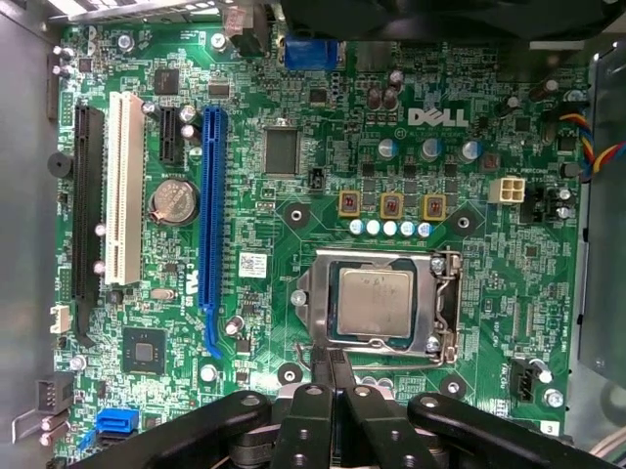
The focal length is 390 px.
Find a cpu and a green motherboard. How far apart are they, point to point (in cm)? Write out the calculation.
Cpu: at (377, 302), depth ≈ 17.4 cm
Green motherboard: at (294, 209), depth ≈ 18.1 cm
Difference in the image plane ≈ 5.6 cm
Depth difference = 18.1 - 17.4 = 0.7 cm
Distance = √(difference in the image plane² + depth difference²) = √(5.6² + 0.7²) = 5.6 cm
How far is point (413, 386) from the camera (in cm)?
17.9
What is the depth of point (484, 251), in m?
0.174
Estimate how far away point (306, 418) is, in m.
0.094
